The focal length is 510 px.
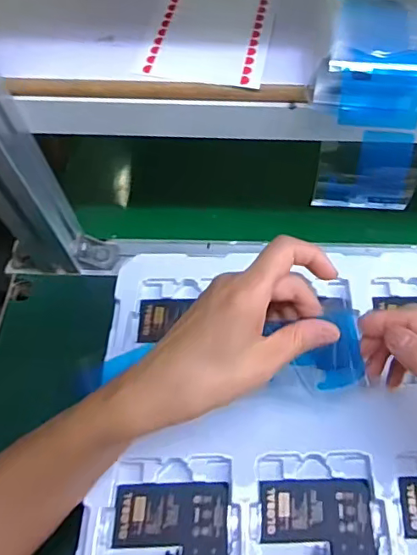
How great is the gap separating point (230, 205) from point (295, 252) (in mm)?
299

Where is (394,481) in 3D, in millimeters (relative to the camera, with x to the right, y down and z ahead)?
(134, 143, 375)

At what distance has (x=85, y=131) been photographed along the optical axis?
1.355 ft

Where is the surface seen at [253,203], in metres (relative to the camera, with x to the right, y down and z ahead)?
(0.055, -0.090, 0.597)

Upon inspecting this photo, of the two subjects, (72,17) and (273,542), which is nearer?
(273,542)

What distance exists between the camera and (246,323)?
0.299m

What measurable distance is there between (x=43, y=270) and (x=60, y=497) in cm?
24.7

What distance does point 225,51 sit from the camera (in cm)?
36.3

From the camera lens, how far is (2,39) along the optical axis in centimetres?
42.8

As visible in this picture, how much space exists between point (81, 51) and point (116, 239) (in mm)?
197

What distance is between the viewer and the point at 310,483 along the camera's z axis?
0.385 meters

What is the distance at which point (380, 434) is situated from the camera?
1.262 ft

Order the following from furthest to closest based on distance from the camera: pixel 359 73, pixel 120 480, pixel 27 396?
1. pixel 27 396
2. pixel 120 480
3. pixel 359 73

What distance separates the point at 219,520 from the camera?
1.250 ft

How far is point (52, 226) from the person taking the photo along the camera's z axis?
46.9 centimetres

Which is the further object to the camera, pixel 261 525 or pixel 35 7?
pixel 35 7

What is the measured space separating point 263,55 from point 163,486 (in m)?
0.321

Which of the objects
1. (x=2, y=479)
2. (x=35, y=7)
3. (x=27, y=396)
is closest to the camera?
(x=2, y=479)

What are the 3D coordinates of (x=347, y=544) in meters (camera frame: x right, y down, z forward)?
(0.096, 0.177, 0.367)

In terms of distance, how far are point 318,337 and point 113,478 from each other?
17.9 cm

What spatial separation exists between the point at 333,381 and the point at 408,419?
76 millimetres

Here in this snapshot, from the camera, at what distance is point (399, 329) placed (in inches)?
12.91

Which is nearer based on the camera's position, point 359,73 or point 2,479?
point 359,73
